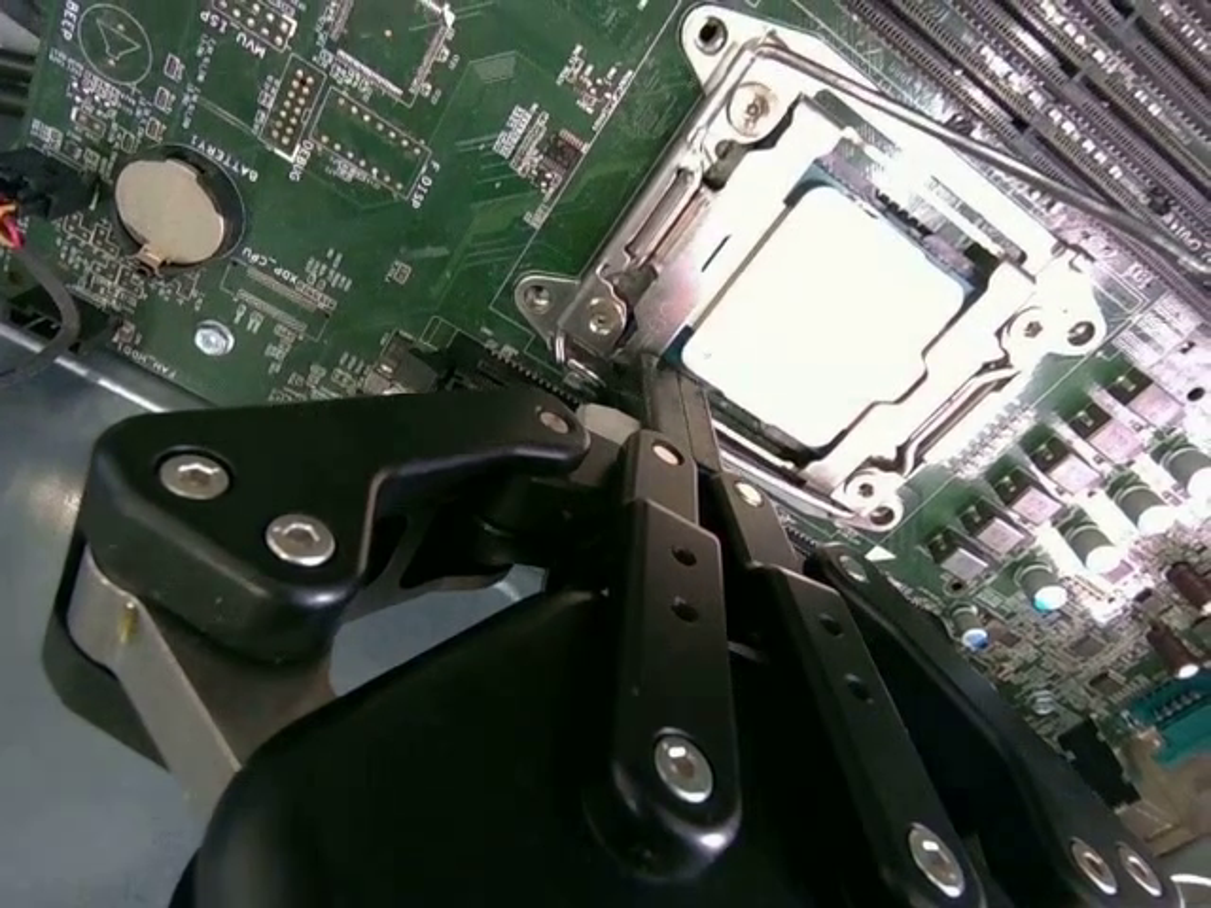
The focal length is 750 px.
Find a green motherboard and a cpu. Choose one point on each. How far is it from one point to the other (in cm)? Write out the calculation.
Green motherboard: at (379, 209), depth ≈ 14.2 cm
Cpu: at (814, 311), depth ≈ 14.1 cm
Offset across the image ≈ 8.5 cm
Depth offset = 14.2 - 14.1 = 0.1 cm
Straight-line distance = √(offset across the image² + depth offset²) = √(8.5² + 0.1²) = 8.5 cm
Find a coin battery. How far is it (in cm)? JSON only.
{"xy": [159, 205], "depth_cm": 13.7}
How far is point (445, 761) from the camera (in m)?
0.063
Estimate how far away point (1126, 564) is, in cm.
18.0
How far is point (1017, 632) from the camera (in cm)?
19.4
